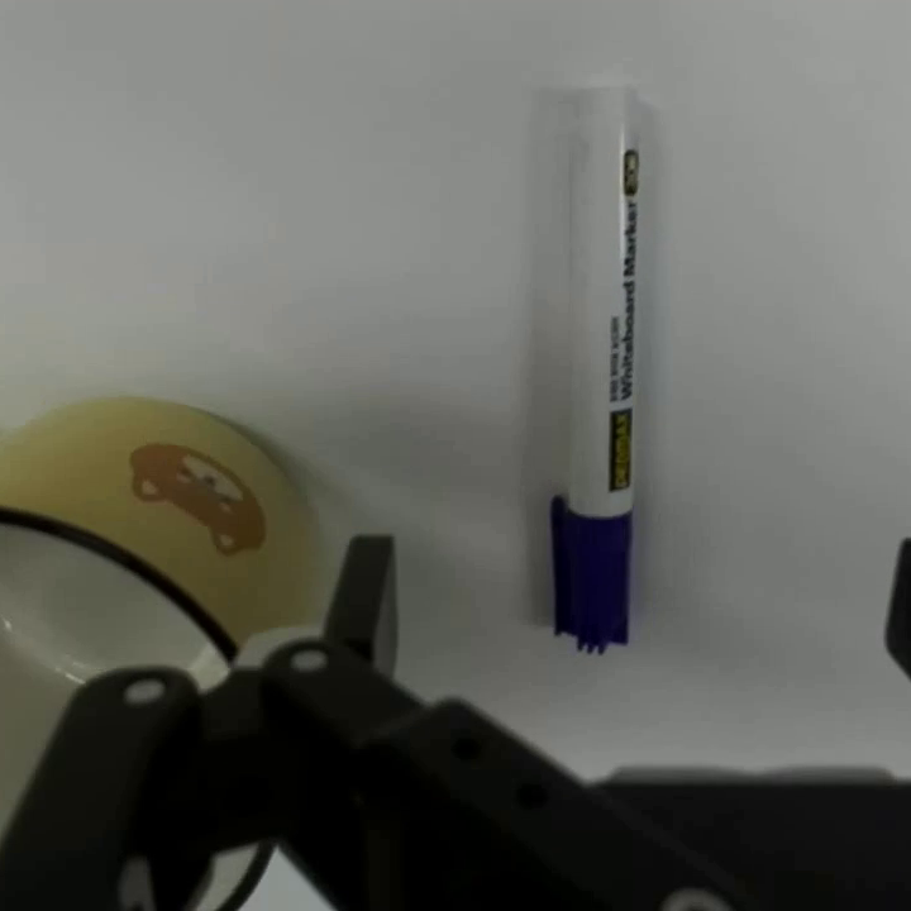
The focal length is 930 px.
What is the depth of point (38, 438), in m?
0.18
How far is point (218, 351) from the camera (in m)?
0.22
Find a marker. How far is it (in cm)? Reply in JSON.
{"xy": [591, 514], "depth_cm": 22.1}
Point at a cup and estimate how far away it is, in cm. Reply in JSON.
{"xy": [96, 545], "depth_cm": 14.2}
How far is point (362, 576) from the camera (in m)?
0.14
